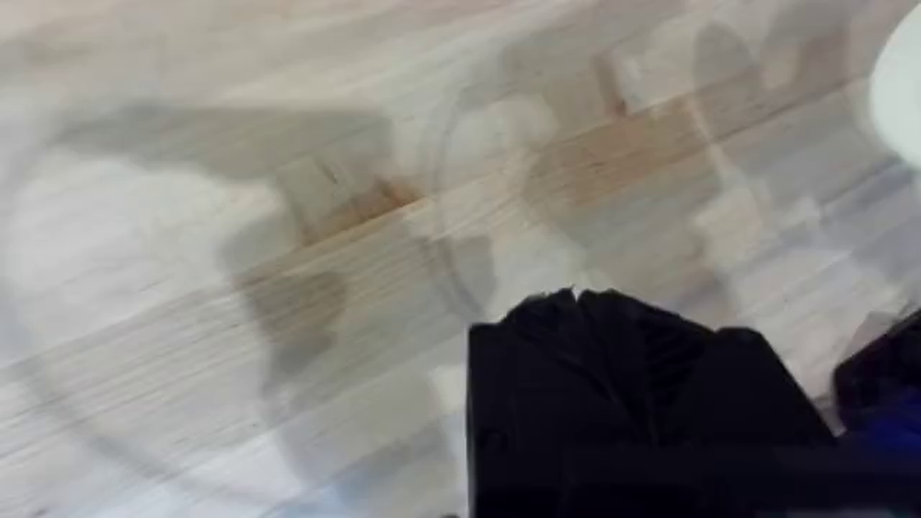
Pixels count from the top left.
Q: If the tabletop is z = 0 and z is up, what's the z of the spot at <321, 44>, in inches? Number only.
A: 0.0
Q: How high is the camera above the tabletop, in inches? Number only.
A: 12.2
